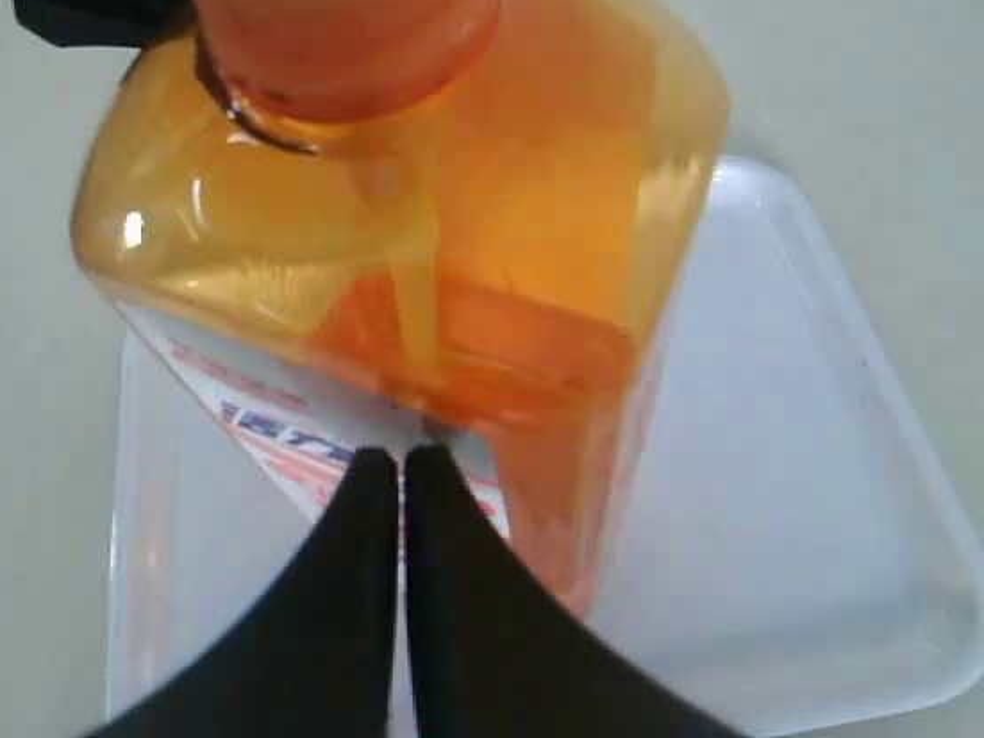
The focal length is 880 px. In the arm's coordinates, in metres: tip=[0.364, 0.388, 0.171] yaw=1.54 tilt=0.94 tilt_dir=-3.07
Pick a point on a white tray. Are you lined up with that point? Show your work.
White tray: at (795, 581)
Going straight down, the gripper lands at: (468, 678)
Offset right in the picture ≈ 0.089 m
Offset up in the picture ≈ 0.023 m
Picture right, in the arm's axes = (cos(yaw), sin(yaw)) = (cos(1.54), sin(1.54)) = (0.031, 1.000)
Picture up, in the arm's axes = (-sin(yaw), cos(yaw)) = (-1.000, 0.031)
Move = offset right × picture right + offset up × picture up = 0.089 × (0.031, 1.000) + 0.023 × (-1.000, 0.031) = (-0.020, 0.090) m
New position = tip + move = (0.364, 0.388) + (-0.020, 0.090) = (0.344, 0.478) m
Distance to move = √((-0.020)² + 0.090²) = 0.092 m
Lined up (within 0.02 m)? 0.092 ≥ 0.02, so no
